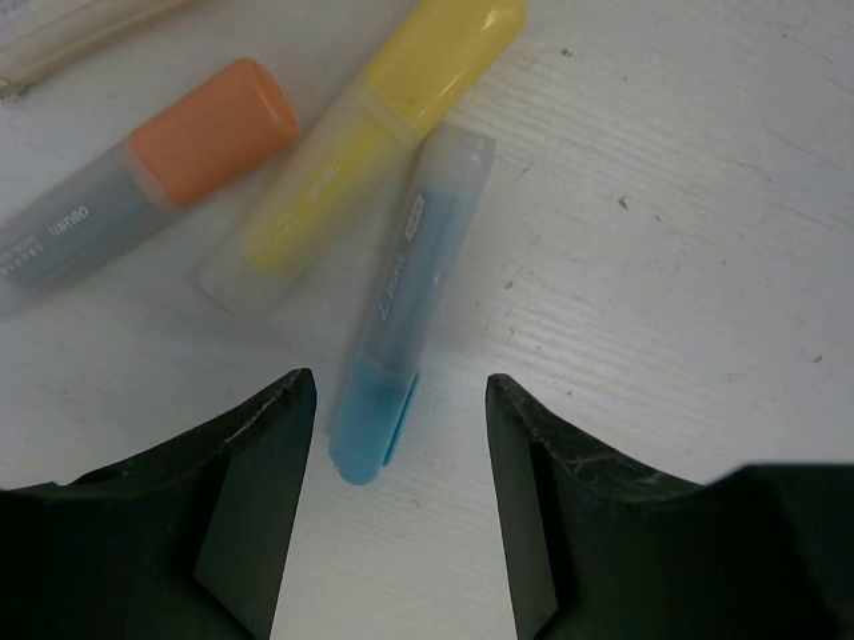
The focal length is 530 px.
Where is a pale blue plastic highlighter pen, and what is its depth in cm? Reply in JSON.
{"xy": [451, 174], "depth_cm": 15.0}
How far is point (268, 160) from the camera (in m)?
0.15
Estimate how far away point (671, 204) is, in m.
0.16
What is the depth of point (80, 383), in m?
0.18
